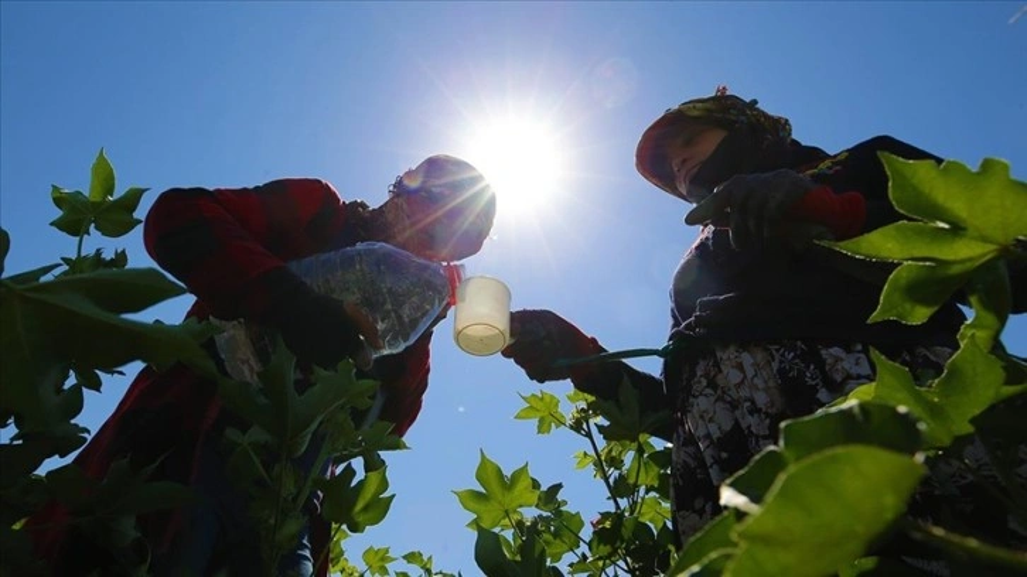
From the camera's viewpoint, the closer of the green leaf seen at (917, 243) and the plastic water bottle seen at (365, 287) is the green leaf.
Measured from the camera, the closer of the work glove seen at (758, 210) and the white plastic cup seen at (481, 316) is the work glove.
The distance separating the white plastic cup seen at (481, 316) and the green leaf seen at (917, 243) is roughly 3 ft.
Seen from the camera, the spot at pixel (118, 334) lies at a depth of 2 ft.
